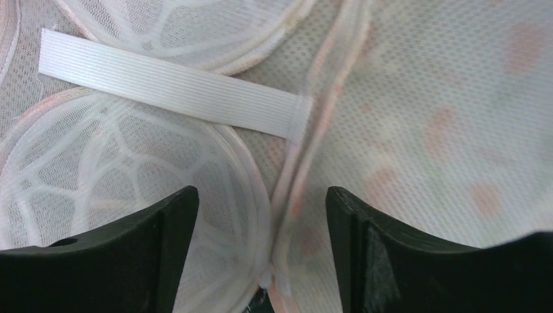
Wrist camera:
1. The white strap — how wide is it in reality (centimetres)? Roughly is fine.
2cm
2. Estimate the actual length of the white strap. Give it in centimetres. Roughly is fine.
14cm
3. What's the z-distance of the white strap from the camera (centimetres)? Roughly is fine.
14cm
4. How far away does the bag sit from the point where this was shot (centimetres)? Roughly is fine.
15cm
